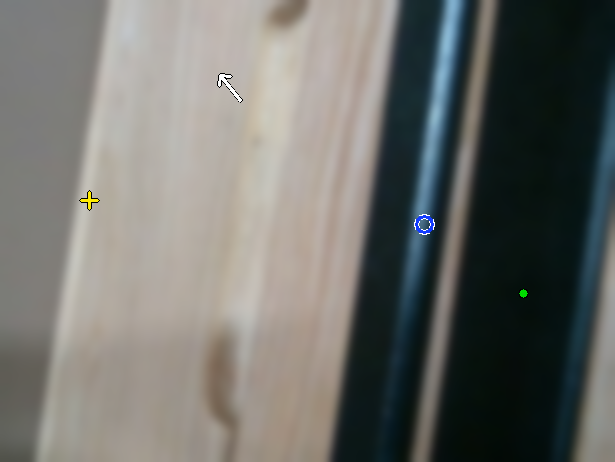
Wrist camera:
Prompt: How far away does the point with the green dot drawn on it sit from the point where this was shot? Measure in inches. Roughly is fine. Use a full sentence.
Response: The point with the green dot drawn on it sits 6 in from the camera.

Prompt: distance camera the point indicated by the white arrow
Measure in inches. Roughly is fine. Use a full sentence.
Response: Looking through the camera, the point indicated by the white arrow is about 10 in away.

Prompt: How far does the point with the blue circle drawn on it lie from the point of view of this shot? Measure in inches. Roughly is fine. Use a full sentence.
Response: From the lens, the point with the blue circle drawn on it is about 5 in away.

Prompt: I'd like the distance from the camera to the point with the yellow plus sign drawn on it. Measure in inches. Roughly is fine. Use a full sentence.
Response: Relative to the camera, the point with the yellow plus sign drawn on it sits at a depth of 13 in.

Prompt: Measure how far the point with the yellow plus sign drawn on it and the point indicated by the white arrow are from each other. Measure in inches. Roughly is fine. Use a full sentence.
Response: A straight line from the point with the yellow plus sign drawn on it to the point indicated by the white arrow would be 4 in long.

